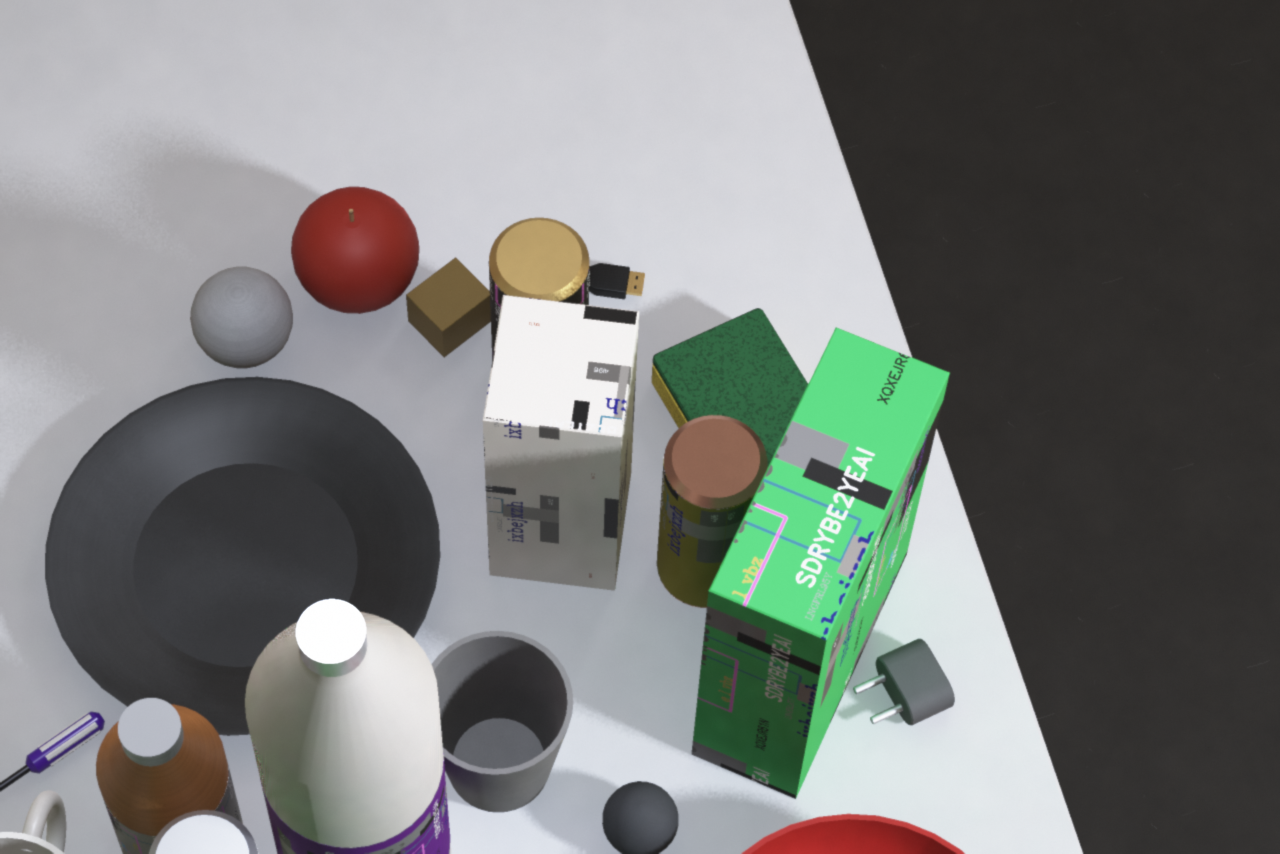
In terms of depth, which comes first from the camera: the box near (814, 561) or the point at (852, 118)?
box near (814, 561)
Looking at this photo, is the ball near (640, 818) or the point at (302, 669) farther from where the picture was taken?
ball near (640, 818)
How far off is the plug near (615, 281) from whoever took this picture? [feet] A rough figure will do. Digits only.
6
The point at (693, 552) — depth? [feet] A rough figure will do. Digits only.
6
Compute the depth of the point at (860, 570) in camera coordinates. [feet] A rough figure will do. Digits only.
5
